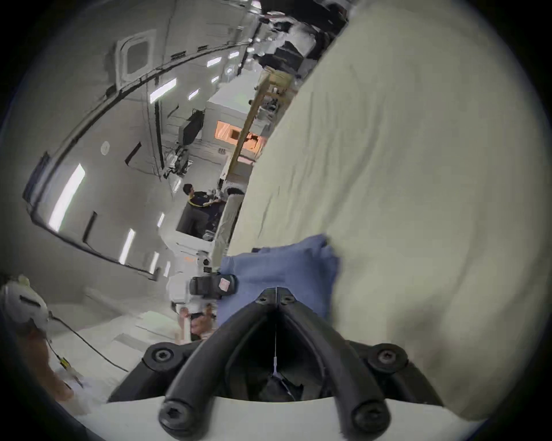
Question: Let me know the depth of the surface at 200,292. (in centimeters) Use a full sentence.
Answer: The z-distance from the camera to the surface at 200,292 is 30.6 cm.

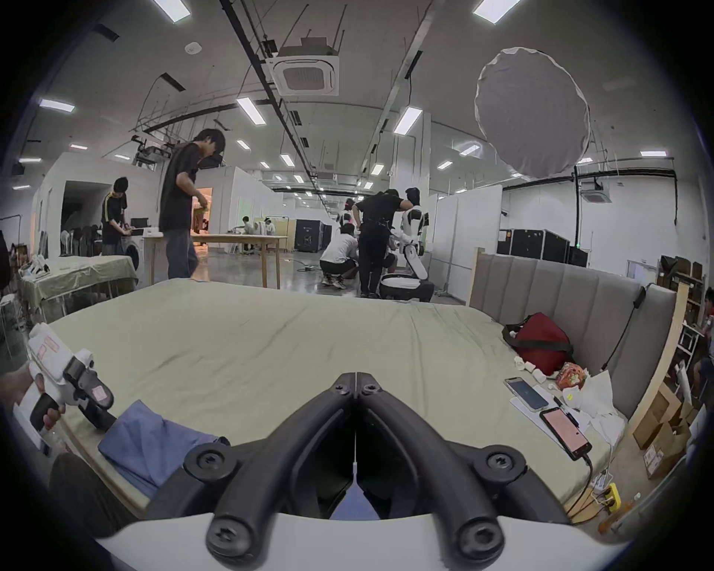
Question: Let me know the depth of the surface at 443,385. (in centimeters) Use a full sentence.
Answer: The z-distance from the camera to the surface at 443,385 is 45.0 cm.

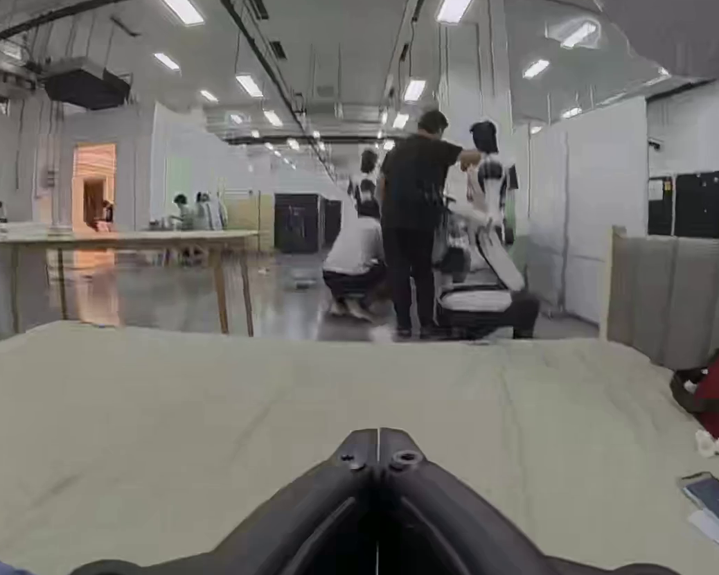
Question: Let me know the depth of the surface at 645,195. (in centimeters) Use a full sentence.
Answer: The z-distance from the camera to the surface at 645,195 is 215.8 cm.

